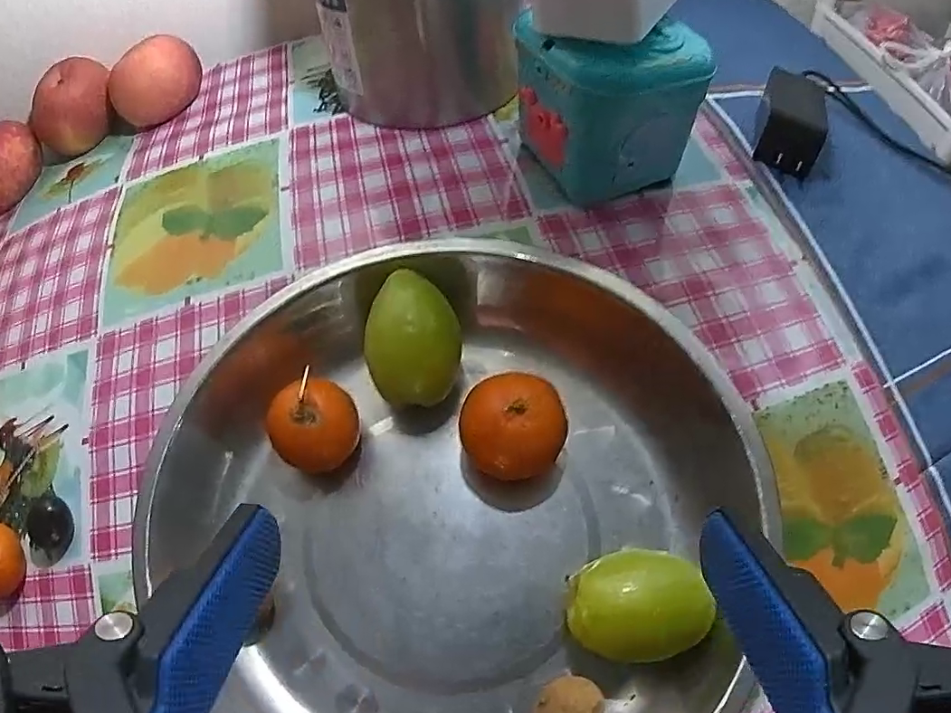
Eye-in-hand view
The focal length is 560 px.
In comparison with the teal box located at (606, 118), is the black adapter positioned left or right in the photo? right
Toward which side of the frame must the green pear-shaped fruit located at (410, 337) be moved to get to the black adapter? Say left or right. right
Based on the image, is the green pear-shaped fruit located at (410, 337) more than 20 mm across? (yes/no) yes
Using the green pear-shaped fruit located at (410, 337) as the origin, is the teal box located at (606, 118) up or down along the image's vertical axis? up
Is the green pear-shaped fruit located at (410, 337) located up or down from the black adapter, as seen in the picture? down
